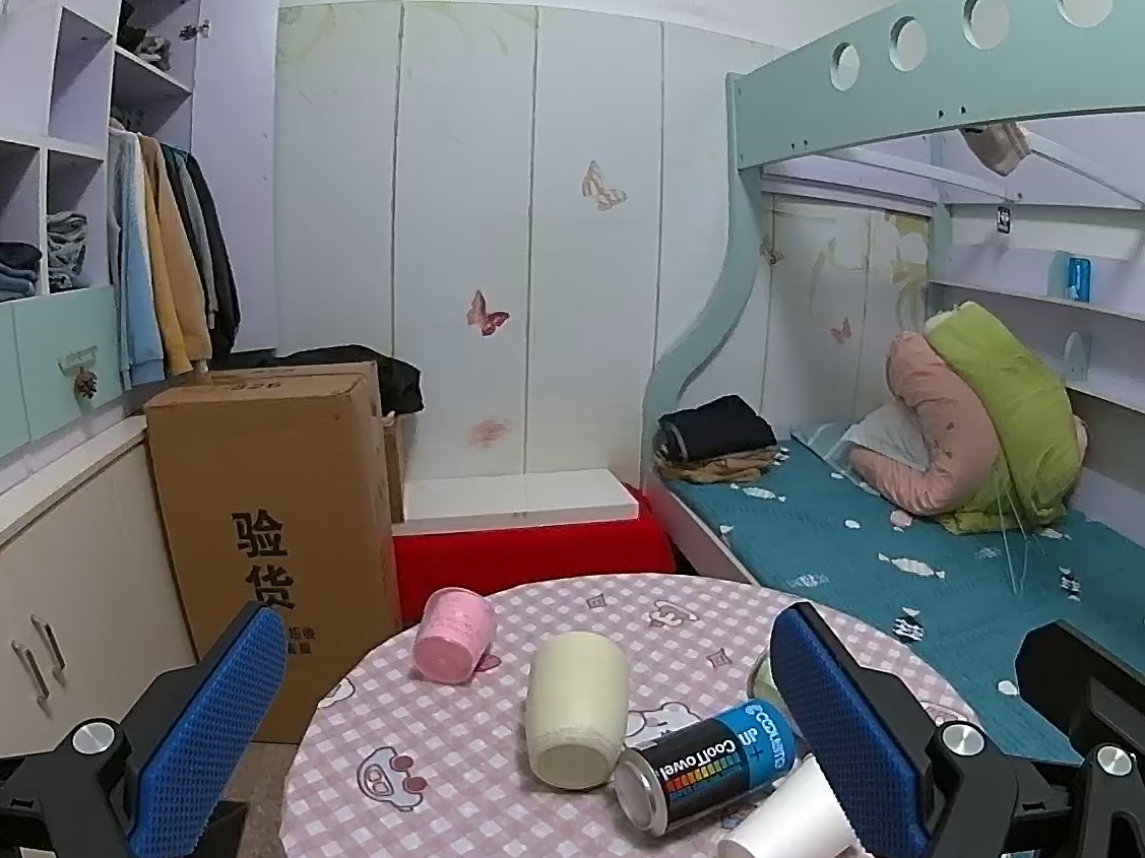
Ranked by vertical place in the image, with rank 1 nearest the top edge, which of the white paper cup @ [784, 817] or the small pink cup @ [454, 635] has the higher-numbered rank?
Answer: The white paper cup.
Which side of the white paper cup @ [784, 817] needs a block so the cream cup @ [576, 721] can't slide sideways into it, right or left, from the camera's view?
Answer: Left.
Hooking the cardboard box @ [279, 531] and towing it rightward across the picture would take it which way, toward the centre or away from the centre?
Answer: Toward the centre.
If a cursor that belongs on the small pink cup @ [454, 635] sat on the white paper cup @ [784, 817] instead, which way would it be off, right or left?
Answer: Right.
